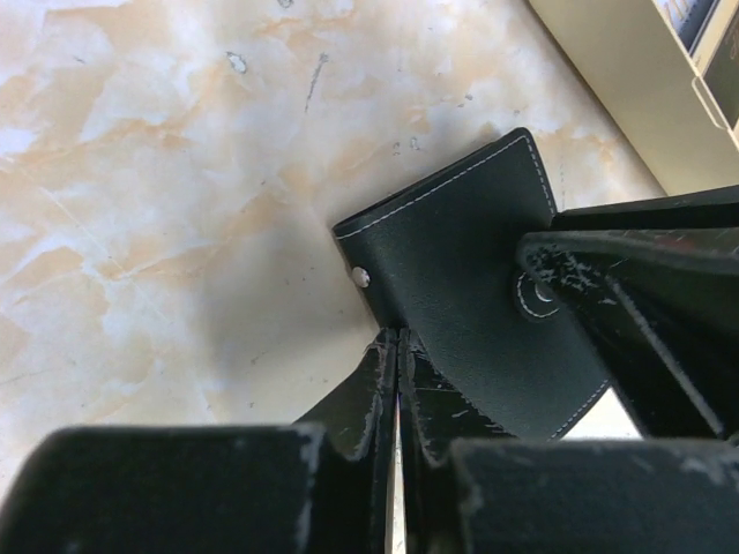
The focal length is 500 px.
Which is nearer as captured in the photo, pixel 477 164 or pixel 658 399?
pixel 658 399

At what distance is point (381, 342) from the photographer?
132mm

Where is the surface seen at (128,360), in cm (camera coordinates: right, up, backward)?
(-6.0, -2.1, -12.8)

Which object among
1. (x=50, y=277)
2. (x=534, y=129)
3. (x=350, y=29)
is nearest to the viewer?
(x=50, y=277)

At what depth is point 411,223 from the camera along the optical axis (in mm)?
153

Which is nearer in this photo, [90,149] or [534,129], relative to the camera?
[90,149]

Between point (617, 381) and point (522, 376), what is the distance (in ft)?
0.135

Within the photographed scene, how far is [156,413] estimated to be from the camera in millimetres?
132

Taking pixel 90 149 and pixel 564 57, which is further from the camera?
pixel 564 57

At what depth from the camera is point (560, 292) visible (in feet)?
0.504

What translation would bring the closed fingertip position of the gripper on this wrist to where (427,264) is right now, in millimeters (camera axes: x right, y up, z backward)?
(10, 23, -7)

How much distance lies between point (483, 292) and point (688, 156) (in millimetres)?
104

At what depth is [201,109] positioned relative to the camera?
0.432 feet

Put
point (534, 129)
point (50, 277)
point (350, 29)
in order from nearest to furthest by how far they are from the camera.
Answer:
point (50, 277) → point (350, 29) → point (534, 129)

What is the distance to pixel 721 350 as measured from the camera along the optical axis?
11.1 centimetres

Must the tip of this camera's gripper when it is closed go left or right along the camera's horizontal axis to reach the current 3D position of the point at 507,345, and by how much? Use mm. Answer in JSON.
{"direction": "right", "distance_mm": 40}

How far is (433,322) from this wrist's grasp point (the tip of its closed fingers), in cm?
1.6

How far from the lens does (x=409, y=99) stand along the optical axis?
15.9cm

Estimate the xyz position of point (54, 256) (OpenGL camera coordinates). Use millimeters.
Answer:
(-73, 5, -120)

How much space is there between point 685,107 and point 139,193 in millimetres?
178

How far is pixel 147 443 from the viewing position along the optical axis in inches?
1.32

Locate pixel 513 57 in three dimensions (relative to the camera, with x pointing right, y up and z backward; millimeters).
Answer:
(52, 80, -177)

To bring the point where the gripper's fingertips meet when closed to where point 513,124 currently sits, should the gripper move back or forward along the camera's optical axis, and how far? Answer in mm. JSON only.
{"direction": "forward", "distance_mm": 30}

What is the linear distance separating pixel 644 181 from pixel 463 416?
0.599 feet

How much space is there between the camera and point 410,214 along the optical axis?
0.152 metres

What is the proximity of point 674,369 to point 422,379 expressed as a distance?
0.066m

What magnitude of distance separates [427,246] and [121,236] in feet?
0.277
